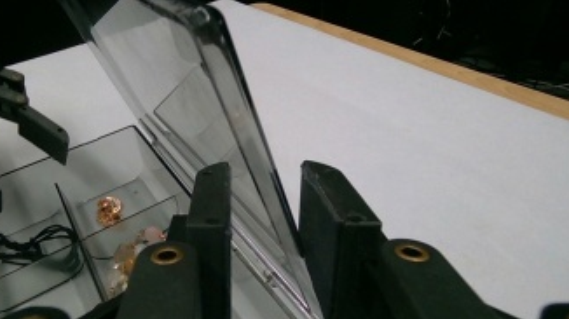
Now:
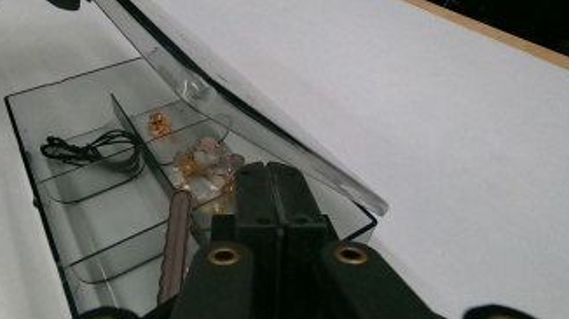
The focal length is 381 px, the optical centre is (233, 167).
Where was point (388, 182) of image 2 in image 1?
hidden
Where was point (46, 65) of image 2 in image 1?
[7, 149]
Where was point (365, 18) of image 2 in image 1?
[335, 72]
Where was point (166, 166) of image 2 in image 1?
[107, 261]
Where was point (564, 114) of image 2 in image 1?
[549, 166]
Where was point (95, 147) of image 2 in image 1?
[38, 242]
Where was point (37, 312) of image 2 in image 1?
out of view
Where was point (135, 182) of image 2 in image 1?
[76, 280]
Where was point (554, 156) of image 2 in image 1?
[540, 218]
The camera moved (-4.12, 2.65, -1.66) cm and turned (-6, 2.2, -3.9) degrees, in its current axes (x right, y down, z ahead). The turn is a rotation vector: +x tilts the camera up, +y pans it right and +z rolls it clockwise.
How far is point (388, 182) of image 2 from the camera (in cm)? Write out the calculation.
Same point in image 1: hidden, so can't triangulate
Estimated depth: about 23.6 cm
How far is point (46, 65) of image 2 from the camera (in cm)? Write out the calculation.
Same point in image 1: (7, 149)
Lens distortion: small
Corrected for the turn = (7, 149) rotated by (6, -2.2, 3.9) degrees = (-13, 91)
Disparity in x = -13 - 46 = -59 px
Pixels from centre = -13 - 233 = -246 px
Depth = (focal length * move right - pixels from centre * move ahead) / disparity = (381 * (-4.12) - (-246) * (-1.66)) / (-59) = (-1569.72 - 408.36) / (-59) = -1978.08 / (-59) = 33.5 cm
